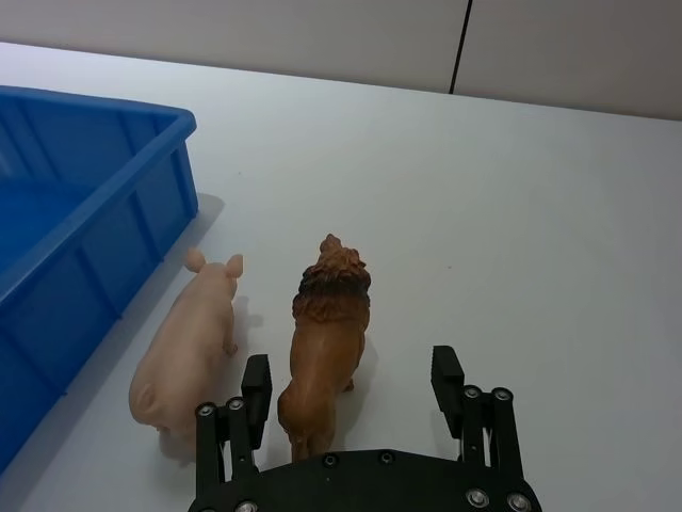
### How far away does the point at (424, 130) sit from the point where this was shot, in centimetres?
41.2

### Work out how far the point at (483, 369) is from the camera's viewpoint. Use centimetres.
22.3

### What's the distance to the point at (451, 206) from the camera position, in centimetres?
32.7

### From the point at (230, 193), how far is the point at (31, 59), in centimetres?
38.6

### Quick one: depth of the point at (31, 59), in centimetres?
50.3

